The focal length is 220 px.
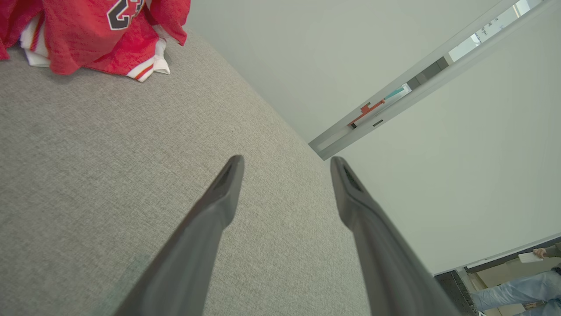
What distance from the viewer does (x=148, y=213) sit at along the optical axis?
16.2 cm

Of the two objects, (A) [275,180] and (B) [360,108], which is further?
(B) [360,108]

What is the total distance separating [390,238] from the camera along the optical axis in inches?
2.51

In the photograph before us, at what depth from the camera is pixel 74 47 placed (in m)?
0.155

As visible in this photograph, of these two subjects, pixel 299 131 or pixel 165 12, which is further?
pixel 299 131

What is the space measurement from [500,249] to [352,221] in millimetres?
1362

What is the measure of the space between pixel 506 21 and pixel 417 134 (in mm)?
364

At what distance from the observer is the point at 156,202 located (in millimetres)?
170

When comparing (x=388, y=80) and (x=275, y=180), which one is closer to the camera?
(x=275, y=180)

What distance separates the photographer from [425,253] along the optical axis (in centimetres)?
99.9

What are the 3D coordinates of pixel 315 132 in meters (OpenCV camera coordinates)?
(0.128, -0.068, 0.763)

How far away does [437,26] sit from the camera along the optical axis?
54.8 centimetres

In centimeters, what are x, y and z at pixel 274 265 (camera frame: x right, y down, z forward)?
(-0.5, 11.5, 21.5)

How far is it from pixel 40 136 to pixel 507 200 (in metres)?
1.245

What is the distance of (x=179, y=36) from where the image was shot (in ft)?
0.807

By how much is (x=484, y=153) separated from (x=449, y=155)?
0.113 meters

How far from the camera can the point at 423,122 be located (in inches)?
26.84

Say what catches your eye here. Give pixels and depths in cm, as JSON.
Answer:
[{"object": "garment", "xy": [88, 34], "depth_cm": 15.5}]
